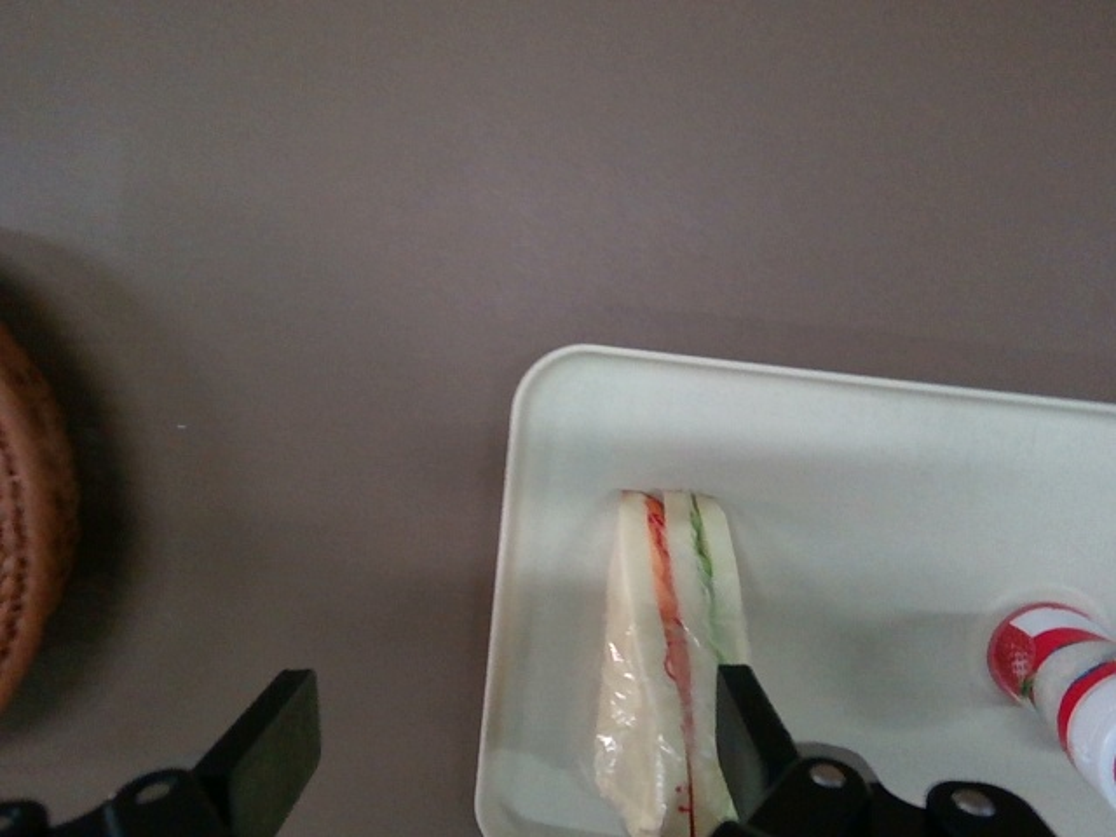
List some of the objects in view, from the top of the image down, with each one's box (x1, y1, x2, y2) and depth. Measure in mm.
1. brown woven basket: [0, 326, 77, 710]; 293 mm
2. white plastic tray: [476, 347, 1116, 837]; 308 mm
3. wrapped sandwich: [595, 492, 748, 837]; 282 mm
4. red and white bottle: [987, 603, 1116, 807]; 270 mm

